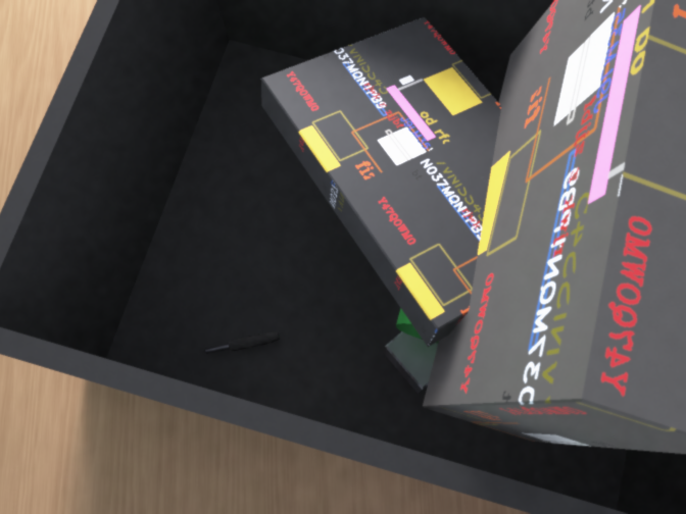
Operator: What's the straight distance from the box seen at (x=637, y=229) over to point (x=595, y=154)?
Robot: The real-world distance between the box seen at (x=637, y=229) and point (x=595, y=154) is approximately 0.041 meters.
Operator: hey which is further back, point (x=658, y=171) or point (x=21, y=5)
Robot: Depth comparison of point (x=658, y=171) and point (x=21, y=5): the farther is point (x=21, y=5).
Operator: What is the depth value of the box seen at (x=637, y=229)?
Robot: Looking through the camera, the box seen at (x=637, y=229) is about 0.213 meters away.
